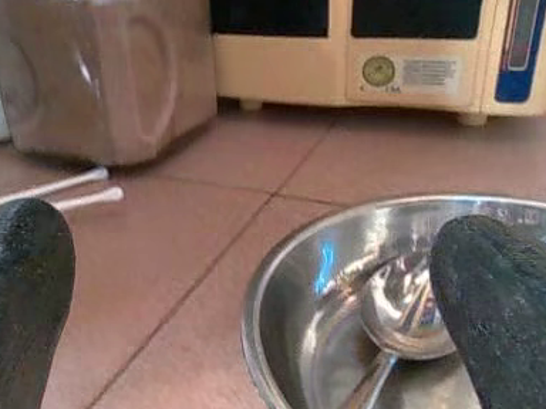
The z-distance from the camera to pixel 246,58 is 38.7 cm.
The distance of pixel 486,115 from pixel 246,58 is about 16.4 cm.
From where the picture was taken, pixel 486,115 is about 39.2 cm away.
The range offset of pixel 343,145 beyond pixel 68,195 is 5.5 cm.
